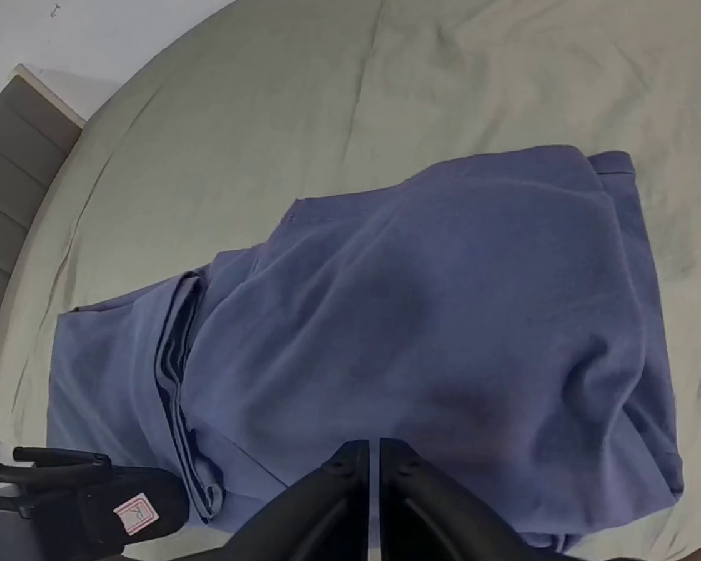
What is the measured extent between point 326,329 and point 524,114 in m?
0.183

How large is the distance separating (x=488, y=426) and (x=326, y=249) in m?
0.105

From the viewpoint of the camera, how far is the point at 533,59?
21.4 cm

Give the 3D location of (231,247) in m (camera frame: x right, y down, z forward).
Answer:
(-0.087, -0.024, 0.249)

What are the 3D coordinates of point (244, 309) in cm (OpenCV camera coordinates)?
(-5.4, 1.5, 17.5)

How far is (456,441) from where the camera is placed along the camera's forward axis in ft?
0.383

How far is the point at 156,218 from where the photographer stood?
0.323 metres

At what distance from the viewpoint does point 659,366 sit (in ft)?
0.346

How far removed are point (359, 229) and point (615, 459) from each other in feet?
0.488

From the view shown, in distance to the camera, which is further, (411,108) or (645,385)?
(411,108)

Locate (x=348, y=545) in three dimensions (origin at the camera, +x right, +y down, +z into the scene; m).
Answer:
(-0.001, 0.065, 0.072)

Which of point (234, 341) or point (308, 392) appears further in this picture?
point (234, 341)

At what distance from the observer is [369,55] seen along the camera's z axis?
295mm

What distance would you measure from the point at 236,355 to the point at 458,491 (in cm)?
12.8

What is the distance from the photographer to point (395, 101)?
247mm

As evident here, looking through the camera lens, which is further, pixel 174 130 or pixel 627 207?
pixel 174 130

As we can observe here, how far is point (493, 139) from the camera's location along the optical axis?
19.5cm

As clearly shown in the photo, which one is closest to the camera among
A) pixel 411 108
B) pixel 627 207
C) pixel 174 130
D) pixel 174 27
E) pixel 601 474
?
pixel 601 474

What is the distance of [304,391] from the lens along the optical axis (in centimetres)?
14.5

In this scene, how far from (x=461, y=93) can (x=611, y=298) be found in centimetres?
18.0

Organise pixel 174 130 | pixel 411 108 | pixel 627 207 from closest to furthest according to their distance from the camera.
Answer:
1. pixel 627 207
2. pixel 411 108
3. pixel 174 130

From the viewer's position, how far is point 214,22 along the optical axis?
708 millimetres

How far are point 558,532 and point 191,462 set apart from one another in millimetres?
182
